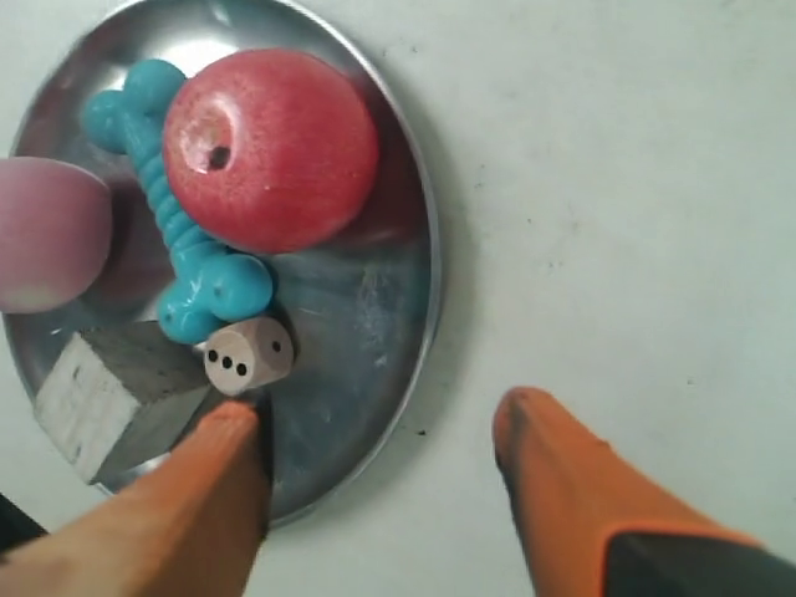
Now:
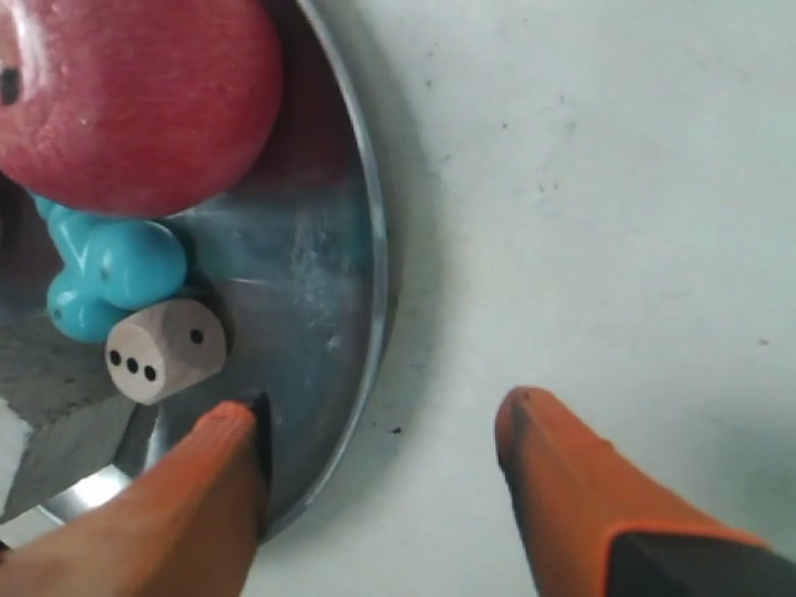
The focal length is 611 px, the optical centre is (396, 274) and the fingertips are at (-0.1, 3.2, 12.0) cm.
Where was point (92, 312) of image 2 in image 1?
[194, 320]
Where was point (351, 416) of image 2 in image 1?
[395, 413]
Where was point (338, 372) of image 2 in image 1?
[383, 383]
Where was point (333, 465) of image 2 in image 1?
[371, 458]
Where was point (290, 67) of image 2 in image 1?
[380, 162]
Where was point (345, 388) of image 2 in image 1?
[388, 396]
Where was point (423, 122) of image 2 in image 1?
[471, 210]
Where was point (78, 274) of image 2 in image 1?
[191, 290]
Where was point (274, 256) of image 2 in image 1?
[343, 293]
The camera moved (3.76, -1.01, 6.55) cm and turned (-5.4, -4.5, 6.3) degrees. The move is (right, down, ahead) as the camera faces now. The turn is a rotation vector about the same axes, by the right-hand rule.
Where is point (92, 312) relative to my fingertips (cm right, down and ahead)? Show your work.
Match in image 1: (194, 320)
Lens distortion: small
With the camera's turn undone = (194, 320) rotated by (5.4, 4.5, -6.3) degrees = (250, 281)
Disparity in x = 250 - 92 = 158 px
Pixels from centre = 250 - 396 = -146 px
Depth = (focal length · move right - pixels from centre · move ahead) / disparity = (611 · 3.76 - (-146) · 6.55) / 158 = (2297.36 - (-956.3)) / 158 = 3253.66 / 158 = 20.6 cm
Right of the camera ≈ -10.1 cm
Down from the camera ≈ 1.3 cm
From the fingertips = (right, down, depth) - fingertips = (-10.1, 1.3, 20.6) - (-0.1, 3.2, 12.0) = (-10.0, -1.9, 8.6) cm
Between the fingers? no
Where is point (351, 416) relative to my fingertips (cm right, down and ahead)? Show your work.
Match in image 1: (395, 413)
Lens distortion: small
With the camera's turn undone = (395, 413) rotated by (5.4, 4.5, -6.3) degrees = (455, 351)
Disparity in x = 455 - 351 = 104 px
Pixels from centre = 455 - 396 = 59 px
Depth = (focal length · move right - pixels from centre · move ahead) / disparity = (611 · 3.76 - 59 · 6.55) / 104 = (2297.36 - 386.45) / 104 = 1910.91 / 104 = 18.4 cm
Right of the camera = (x - centre x) · depth / focal length = (351 - 396) · 18.4 / 611 = -1.4 cm
Down from the camera = (y - centre y) · depth / focal length = (416 - 274) · 18.4 / 611 = 4.3 cm
From the fingertips = (right, down, depth) - fingertips = (-1.4, 4.3, 18.4) - (-0.1, 3.2, 12.0) = (-1.3, 1.1, 6.4) cm
Between the fingers? no
